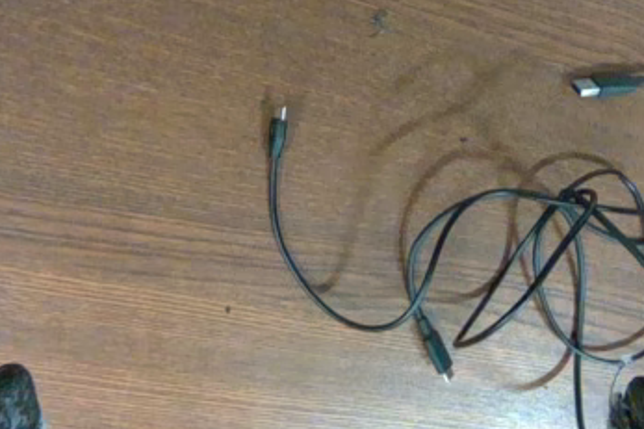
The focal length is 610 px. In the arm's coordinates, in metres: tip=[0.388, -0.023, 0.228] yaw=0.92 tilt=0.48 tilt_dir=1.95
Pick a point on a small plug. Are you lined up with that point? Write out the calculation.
Small plug: at (440, 357)
Where the gripper would land: (224, 231)
Offset right in the picture ≈ 0.128 m
Offset up in the picture ≈ -0.079 m
Picture right, in the arm's axes = (cos(yaw), sin(yaw)) = (cos(0.92), sin(0.92)) = (0.606, 0.796)
Picture up, in the arm's axes = (-sin(yaw), cos(yaw)) = (-0.796, 0.606)
Move = offset right × picture right + offset up × picture up = 0.128 × (0.606, 0.796) + (-0.079) × (-0.796, 0.606) = (0.140, 0.054) m
Goal = tip + move = (0.388, -0.023) + (0.140, 0.054) = (0.528, 0.031) m
Distance to move = √(0.140² + 0.054²) = 0.150 m
Lined up (within 0.02 m)? 0.150 ≥ 0.02, so no
